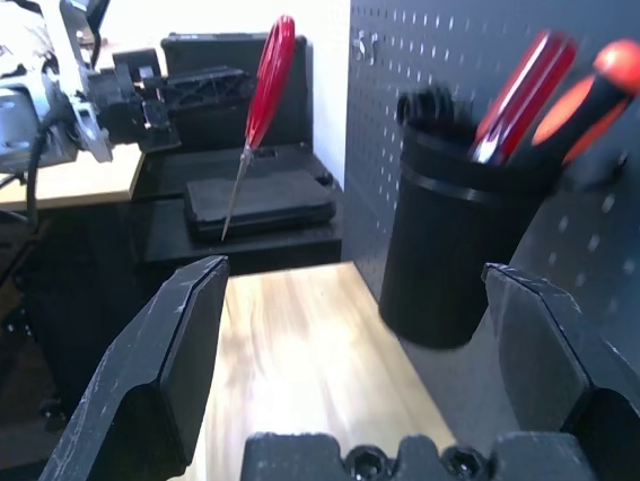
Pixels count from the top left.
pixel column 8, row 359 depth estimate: 1308 millimeters
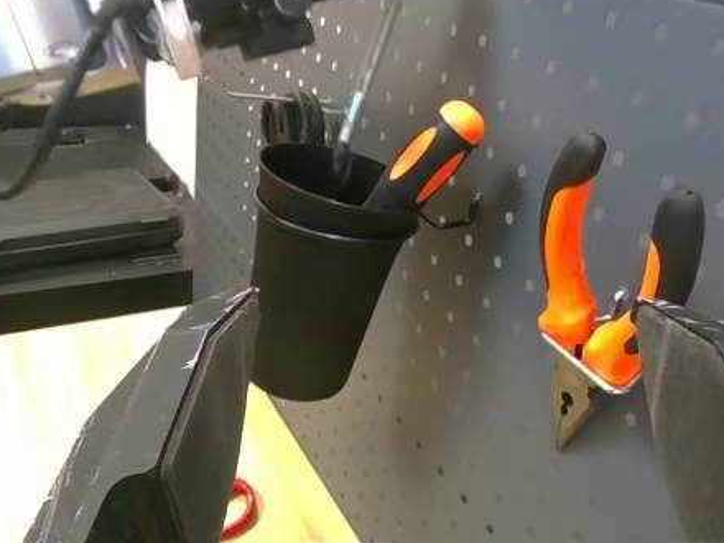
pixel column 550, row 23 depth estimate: 281 millimeters
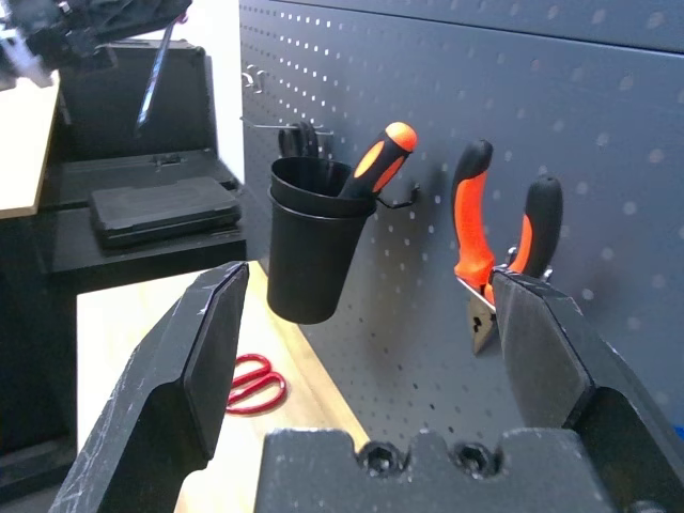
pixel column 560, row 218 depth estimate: 176 millimeters
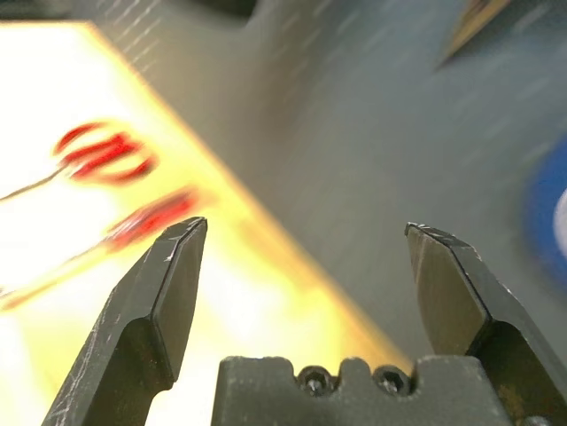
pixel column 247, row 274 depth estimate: 330 millimeters
